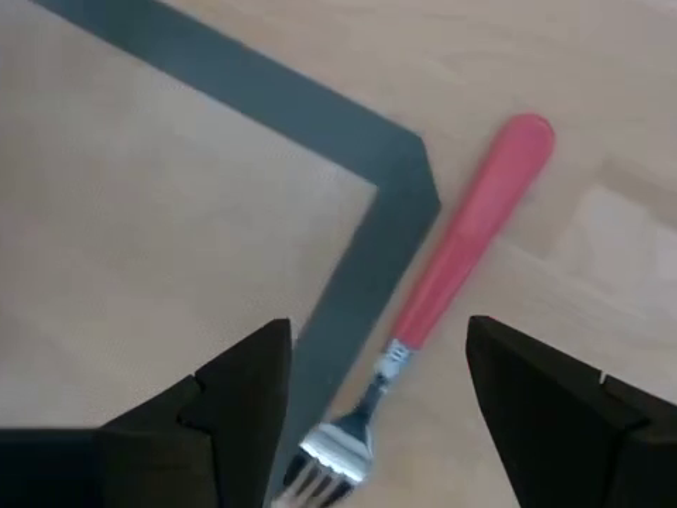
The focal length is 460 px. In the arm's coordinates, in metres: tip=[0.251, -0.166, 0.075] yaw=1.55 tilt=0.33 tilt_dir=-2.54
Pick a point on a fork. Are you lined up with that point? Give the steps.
Fork: pixel (444, 282)
Going straight down, the gripper lands at: (398, 285)
Error right in the image ~ 0.018 m
Error up in the image ~ 0.003 m
Image right, in the arm's axes = (cos(yaw), sin(yaw)) = (cos(1.55), sin(1.55)) = (0.021, 1.000)
Image up, in the arm's axes = (-sin(yaw), cos(yaw)) = (-1.000, 0.021)
Move = error right * image right + error up * image up = 0.018 * (0.021, 1.000) + 0.003 * (-1.000, 0.021) = (-0.003, 0.018) m
Goal = tip + move = (0.251, -0.166) + (-0.003, 0.018) = (0.248, -0.148) m
Distance to move = sqrt((-0.003)**2 + 0.018**2) = 0.018 m
Lined up (within 0.02 m)? 0.018 < 0.02, so yes
